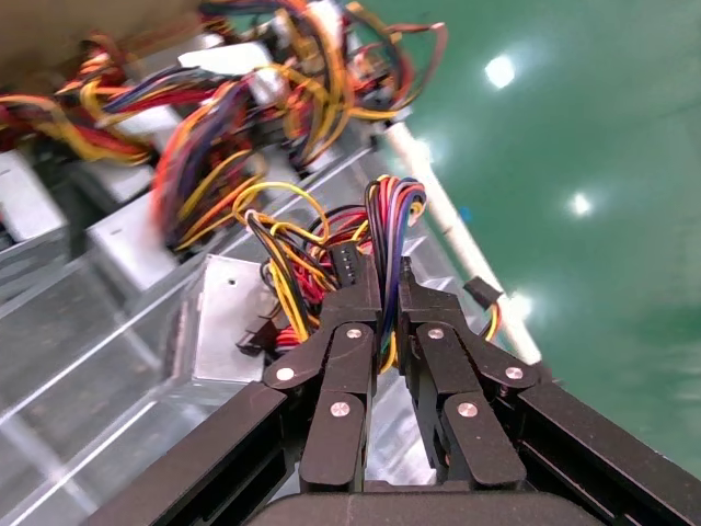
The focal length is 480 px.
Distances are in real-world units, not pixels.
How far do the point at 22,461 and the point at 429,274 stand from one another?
518 mm

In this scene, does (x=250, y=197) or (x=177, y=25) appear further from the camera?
(x=177, y=25)

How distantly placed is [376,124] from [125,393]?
37.9 cm

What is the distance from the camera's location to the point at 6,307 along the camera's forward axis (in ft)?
1.452

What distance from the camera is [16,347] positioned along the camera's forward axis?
1.458 ft

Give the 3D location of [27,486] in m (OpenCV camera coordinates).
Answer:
(-0.298, 0.206, 0.437)

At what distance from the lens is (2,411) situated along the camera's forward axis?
43.4 cm

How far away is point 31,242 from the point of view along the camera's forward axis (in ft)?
1.103

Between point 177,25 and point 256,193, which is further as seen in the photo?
point 177,25

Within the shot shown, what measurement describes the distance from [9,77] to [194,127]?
21.4 centimetres

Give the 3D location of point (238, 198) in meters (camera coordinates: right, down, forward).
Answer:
(-0.084, -0.048, 0.358)

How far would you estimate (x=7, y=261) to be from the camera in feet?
1.126

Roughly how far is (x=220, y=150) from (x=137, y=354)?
25.1 cm

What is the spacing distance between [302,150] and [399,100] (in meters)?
0.118

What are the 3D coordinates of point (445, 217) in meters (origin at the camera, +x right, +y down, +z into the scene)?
(0.131, -0.063, 0.660)

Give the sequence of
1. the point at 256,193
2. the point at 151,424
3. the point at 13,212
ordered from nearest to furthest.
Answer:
the point at 13,212
the point at 256,193
the point at 151,424

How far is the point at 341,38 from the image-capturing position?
0.411 metres

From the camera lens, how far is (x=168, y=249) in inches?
15.13

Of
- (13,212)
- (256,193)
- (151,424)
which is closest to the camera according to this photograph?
(13,212)

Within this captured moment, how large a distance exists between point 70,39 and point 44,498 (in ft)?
1.385

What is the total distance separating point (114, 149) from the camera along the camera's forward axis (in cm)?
35.3

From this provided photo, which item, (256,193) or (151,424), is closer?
(256,193)

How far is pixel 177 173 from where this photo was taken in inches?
13.15
